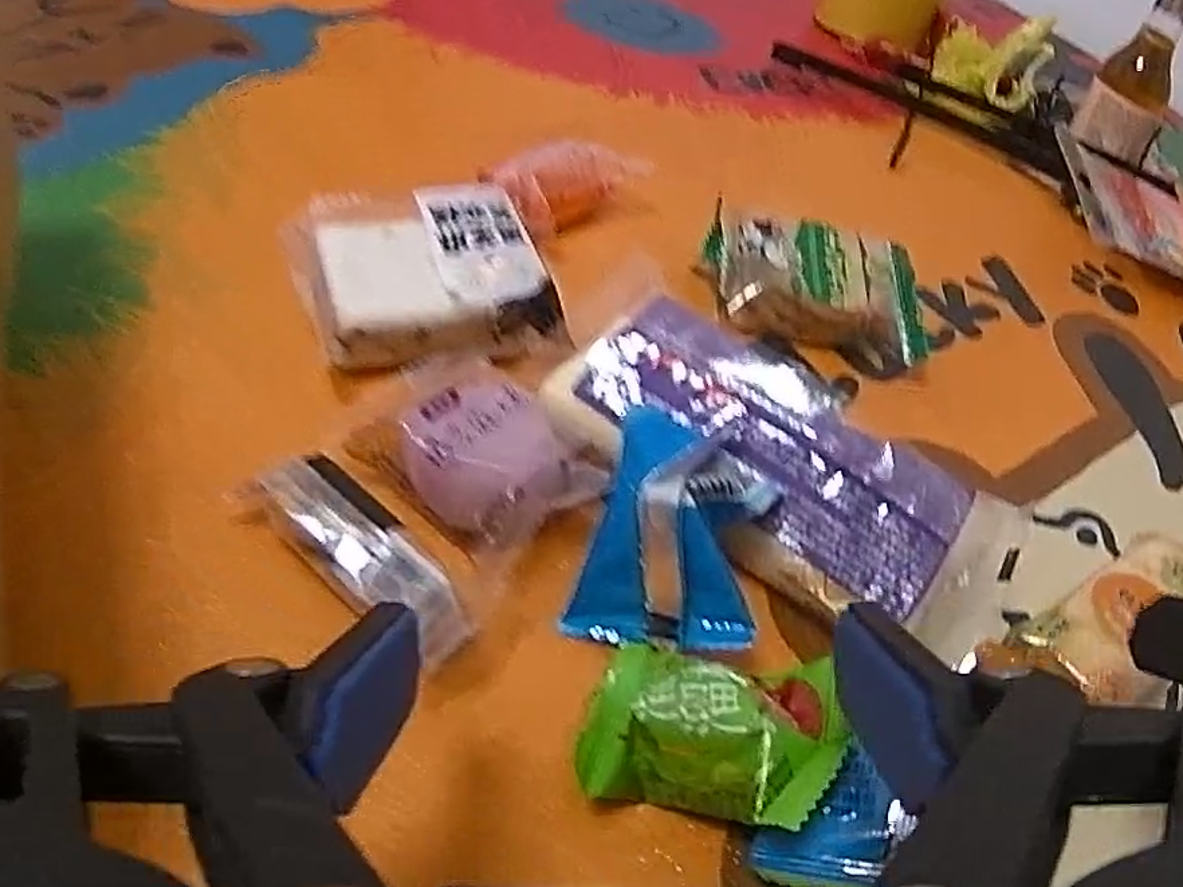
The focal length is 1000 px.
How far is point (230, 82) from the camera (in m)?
0.37
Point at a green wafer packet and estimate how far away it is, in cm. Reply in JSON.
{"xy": [816, 271], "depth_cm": 33.2}
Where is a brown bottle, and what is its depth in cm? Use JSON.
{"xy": [1144, 63], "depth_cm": 53.2}
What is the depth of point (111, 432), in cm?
22.9
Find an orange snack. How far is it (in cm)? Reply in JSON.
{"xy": [561, 177], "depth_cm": 33.7}
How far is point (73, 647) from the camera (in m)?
0.18
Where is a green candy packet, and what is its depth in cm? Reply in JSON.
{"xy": [708, 730], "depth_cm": 18.3}
